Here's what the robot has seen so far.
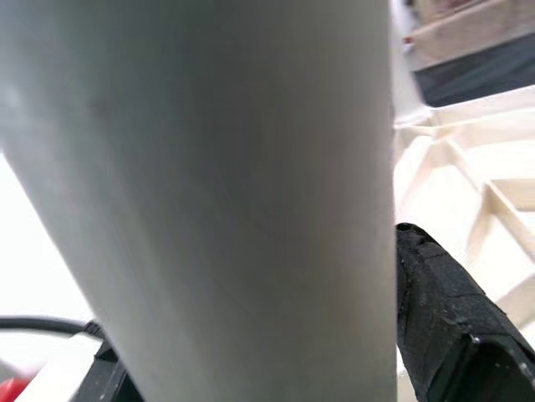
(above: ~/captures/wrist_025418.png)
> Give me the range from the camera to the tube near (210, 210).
Around 5.0 centimetres.
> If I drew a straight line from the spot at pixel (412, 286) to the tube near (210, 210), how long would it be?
Around 4.8 centimetres.
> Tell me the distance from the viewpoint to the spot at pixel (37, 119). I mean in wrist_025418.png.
Around 4.9 centimetres.
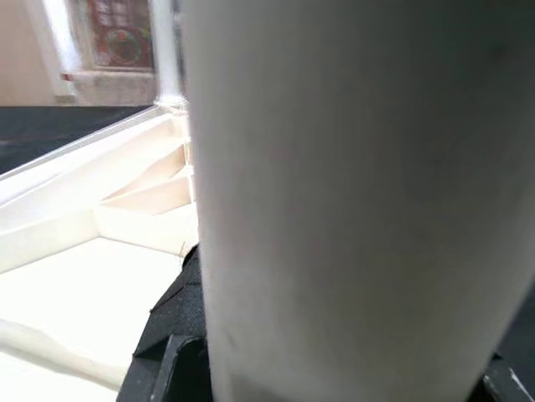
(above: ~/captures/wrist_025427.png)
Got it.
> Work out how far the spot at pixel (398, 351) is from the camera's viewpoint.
Around 6.0 centimetres.
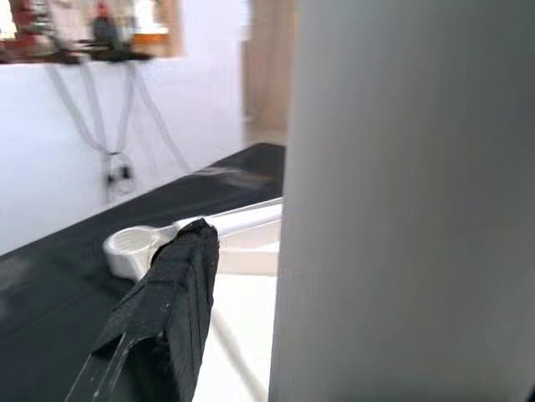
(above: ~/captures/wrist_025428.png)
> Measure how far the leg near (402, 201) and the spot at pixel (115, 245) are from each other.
Around 44.2 centimetres.
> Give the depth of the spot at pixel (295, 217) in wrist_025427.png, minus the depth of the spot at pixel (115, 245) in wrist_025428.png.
-37.8 centimetres.
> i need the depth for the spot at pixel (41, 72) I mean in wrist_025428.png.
Around 72.8 centimetres.
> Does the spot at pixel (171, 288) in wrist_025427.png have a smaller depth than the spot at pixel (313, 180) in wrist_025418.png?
No.
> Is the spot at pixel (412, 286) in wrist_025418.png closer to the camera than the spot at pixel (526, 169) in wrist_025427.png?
No.
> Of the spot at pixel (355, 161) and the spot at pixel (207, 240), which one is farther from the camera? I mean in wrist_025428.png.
The spot at pixel (207, 240).
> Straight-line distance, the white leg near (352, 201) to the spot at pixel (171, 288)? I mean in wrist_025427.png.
Around 4.7 centimetres.
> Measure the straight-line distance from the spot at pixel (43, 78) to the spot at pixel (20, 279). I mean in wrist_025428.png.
Around 53.8 centimetres.
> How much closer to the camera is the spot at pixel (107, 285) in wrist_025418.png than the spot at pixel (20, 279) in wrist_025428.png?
32.0 centimetres.
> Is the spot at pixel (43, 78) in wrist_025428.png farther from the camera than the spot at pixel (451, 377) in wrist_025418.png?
Yes.
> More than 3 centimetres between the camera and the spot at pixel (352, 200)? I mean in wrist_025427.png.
Yes.
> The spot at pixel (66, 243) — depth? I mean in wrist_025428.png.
Around 44.5 centimetres.
